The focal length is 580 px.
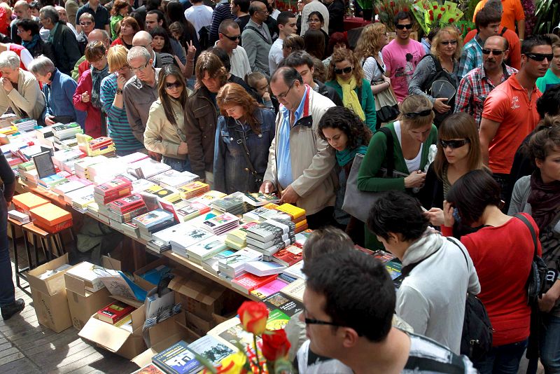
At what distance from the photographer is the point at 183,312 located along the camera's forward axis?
4.21m

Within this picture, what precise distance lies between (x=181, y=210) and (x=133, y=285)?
691mm

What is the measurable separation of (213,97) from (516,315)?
125 inches

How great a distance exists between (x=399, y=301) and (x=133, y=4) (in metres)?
10.8

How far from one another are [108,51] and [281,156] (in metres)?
2.39

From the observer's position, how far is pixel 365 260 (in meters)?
1.58

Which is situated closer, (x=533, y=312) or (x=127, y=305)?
(x=533, y=312)

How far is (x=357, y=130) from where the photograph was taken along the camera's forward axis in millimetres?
3887

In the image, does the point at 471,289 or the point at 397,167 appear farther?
the point at 397,167

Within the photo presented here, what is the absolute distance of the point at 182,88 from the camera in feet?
16.8

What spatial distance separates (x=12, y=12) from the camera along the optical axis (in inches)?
453

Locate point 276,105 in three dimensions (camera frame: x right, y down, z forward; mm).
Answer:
(-36, -937, 6625)

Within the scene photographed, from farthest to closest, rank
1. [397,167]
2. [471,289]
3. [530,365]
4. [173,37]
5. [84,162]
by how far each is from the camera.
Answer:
[173,37] > [84,162] > [397,167] > [530,365] > [471,289]

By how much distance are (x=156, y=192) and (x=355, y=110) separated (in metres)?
1.87

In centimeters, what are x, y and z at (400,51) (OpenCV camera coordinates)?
(130, -147, 626)

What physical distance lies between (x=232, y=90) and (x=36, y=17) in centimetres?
846

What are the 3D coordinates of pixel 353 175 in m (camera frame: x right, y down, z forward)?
(0.50, -0.08, 3.93)

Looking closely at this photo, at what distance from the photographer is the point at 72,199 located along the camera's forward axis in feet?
15.8

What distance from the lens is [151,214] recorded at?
427cm

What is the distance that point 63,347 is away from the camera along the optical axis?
14.3 feet

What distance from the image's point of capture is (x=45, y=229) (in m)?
4.89

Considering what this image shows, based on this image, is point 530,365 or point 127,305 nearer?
point 530,365

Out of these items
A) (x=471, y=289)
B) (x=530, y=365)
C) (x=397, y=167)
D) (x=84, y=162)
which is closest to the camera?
(x=471, y=289)
